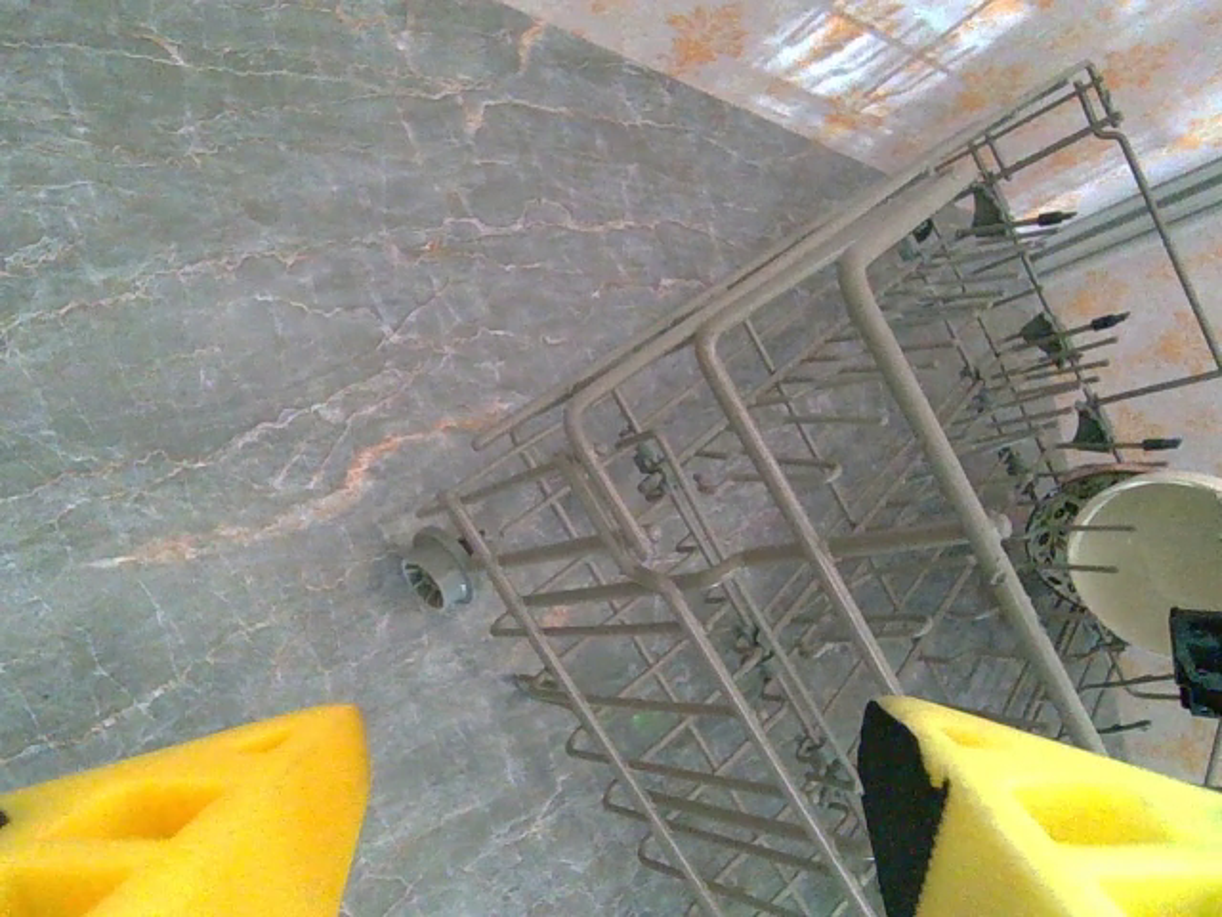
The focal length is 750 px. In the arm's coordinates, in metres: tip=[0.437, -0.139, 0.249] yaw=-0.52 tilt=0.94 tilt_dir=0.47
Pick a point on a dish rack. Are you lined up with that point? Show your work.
Dish rack: pixel (739, 533)
Spot straight below the gripper: (237, 703)
Gap right in the image: about 0.256 m
Gap up in the image: about 0.090 m
Image right, in the arm's axes = (cos(yaw), sin(yaw)) = (cos(-0.52), sin(-0.52)) = (0.868, -0.497)
Image up, in the arm's axes = (-sin(yaw), cos(yaw)) = (0.497, 0.868)
Move = gap right * image right + gap up * image up = 0.256 * (0.868, -0.497) + 0.090 * (0.497, 0.868) = (0.267, -0.049) m
New position = tip + move = (0.437, -0.139) + (0.267, -0.049) = (0.704, -0.188) m
Length of the move = sqrt(0.267^2 + (-0.049)^2) = 0.271 m
Lined up (within 0.02 m)? 0.271 >= 0.02, so no
